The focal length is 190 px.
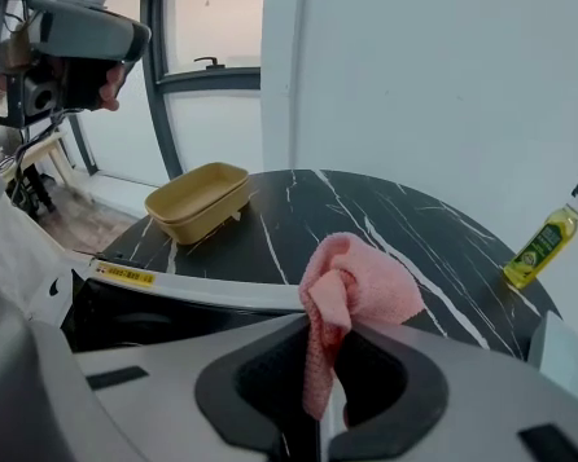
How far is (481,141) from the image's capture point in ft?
1.347

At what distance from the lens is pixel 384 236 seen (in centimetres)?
29.3

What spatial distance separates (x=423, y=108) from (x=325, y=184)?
1.419ft

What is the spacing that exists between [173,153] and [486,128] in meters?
1.722

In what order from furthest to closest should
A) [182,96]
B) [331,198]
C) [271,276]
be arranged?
1. [182,96]
2. [331,198]
3. [271,276]

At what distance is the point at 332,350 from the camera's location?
0.095 metres

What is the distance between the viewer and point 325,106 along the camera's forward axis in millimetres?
574

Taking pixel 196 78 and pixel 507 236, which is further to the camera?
pixel 196 78

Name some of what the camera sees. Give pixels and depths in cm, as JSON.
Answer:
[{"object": "pink cloth", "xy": [359, 284], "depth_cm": 10.0}]

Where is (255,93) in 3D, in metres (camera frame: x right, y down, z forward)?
(-0.186, -0.660, 0.844)

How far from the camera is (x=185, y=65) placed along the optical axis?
0.875m

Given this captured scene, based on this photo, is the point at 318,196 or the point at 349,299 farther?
the point at 318,196

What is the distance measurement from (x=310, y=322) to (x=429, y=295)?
0.685 feet

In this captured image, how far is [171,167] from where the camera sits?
52.43 inches

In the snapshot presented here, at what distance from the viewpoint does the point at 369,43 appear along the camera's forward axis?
396 mm

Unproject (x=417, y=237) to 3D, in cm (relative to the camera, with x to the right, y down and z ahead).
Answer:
(21.8, 1.3, 28.6)

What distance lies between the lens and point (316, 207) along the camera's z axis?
35.2 cm

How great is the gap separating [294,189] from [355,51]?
483mm
